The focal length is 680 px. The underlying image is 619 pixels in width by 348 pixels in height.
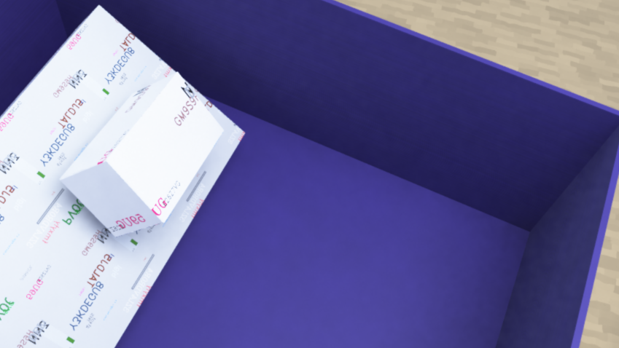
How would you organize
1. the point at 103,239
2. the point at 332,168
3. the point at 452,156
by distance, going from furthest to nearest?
the point at 332,168, the point at 452,156, the point at 103,239

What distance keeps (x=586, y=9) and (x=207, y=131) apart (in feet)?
5.178

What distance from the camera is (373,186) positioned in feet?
2.515

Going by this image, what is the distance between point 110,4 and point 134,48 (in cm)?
10.1

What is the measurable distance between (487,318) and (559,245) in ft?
0.434

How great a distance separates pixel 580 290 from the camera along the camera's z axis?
493 millimetres

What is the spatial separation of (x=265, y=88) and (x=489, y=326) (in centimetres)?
34.3

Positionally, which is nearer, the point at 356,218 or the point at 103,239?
the point at 103,239

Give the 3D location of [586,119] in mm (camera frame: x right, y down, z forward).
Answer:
(239, -47, 589)

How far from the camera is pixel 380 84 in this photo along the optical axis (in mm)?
664

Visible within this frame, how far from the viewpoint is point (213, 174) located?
70.2cm

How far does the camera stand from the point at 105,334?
1.980 ft

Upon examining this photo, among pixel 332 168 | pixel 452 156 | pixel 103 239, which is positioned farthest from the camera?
pixel 332 168

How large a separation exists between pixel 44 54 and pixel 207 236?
30.0 cm

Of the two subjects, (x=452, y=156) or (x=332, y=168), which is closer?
(x=452, y=156)

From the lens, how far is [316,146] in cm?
78.7

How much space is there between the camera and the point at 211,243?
0.713 metres

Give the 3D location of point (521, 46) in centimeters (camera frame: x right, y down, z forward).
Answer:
(55.5, -33.3, 179.1)

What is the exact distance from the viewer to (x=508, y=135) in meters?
0.646

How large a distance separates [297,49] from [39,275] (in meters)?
0.315

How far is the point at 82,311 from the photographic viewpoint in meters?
0.595

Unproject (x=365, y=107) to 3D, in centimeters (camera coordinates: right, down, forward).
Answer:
(5.7, -6.8, 70.1)
